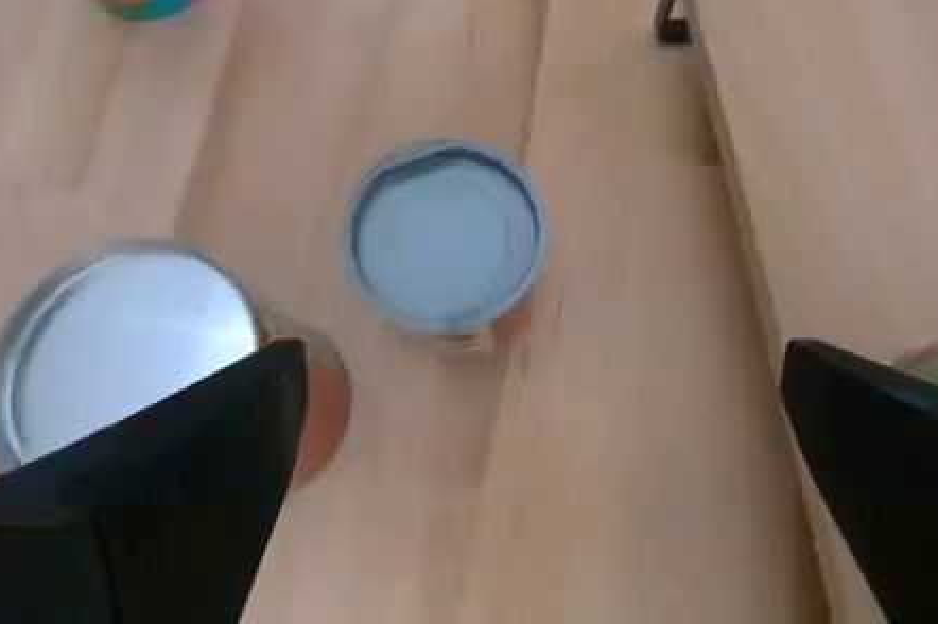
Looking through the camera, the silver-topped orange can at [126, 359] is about 16.8 centimeters away.
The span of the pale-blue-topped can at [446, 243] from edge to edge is 6.3 centimeters.
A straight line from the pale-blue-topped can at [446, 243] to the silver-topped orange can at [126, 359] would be 9.7 centimeters long.
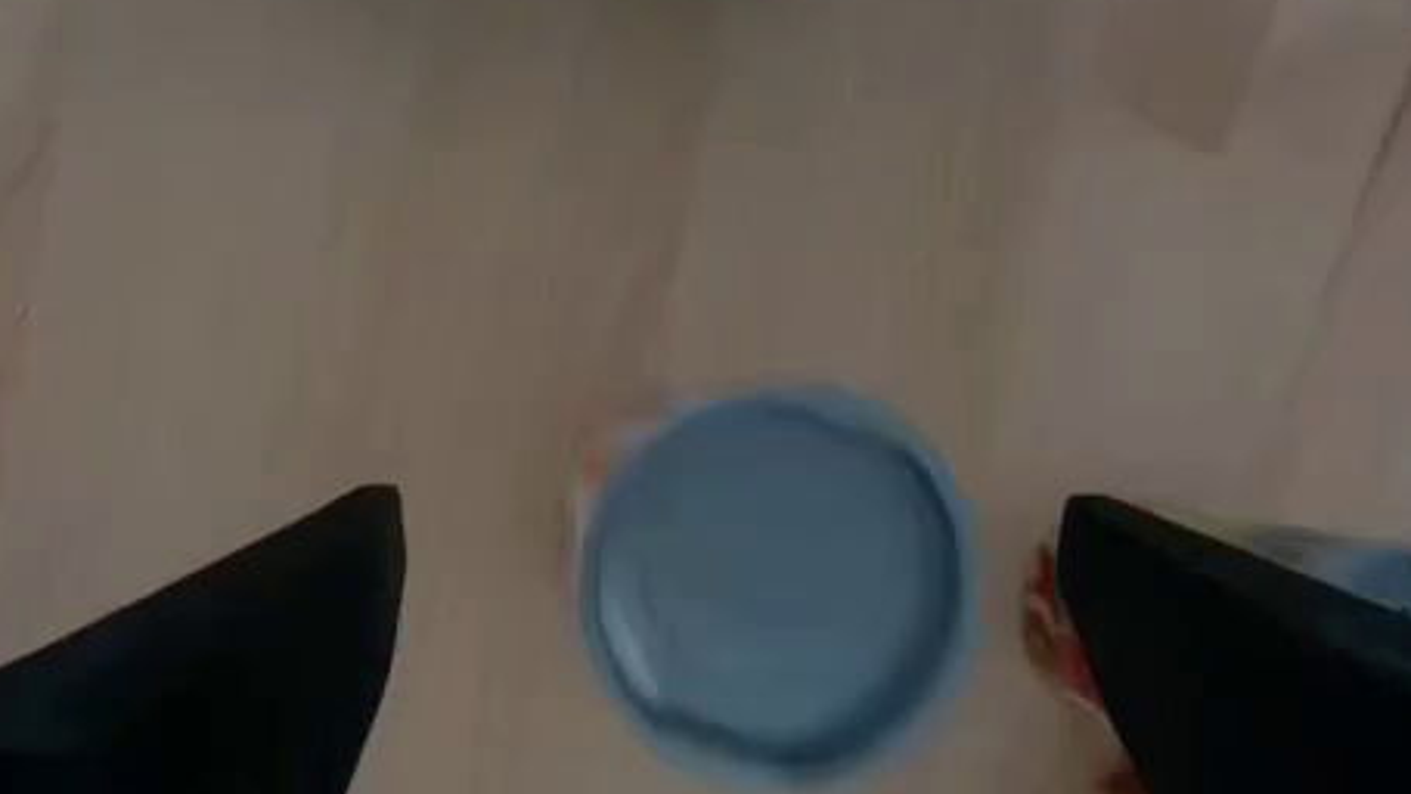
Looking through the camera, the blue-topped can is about 15.9 centimeters away.
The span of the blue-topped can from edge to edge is 6.5 centimeters.
